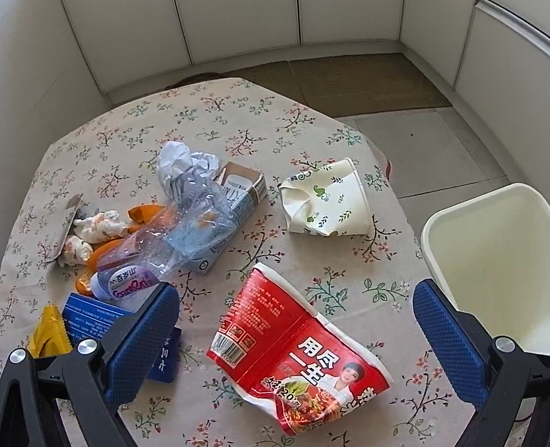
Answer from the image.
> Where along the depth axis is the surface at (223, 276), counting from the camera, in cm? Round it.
~28 cm
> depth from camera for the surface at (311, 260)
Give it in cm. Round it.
~28 cm
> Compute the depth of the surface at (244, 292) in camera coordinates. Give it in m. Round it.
~0.22 m
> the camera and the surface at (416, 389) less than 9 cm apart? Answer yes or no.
no
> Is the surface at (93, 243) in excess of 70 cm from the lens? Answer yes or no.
no
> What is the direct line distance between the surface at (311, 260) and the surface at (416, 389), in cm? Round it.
~16 cm
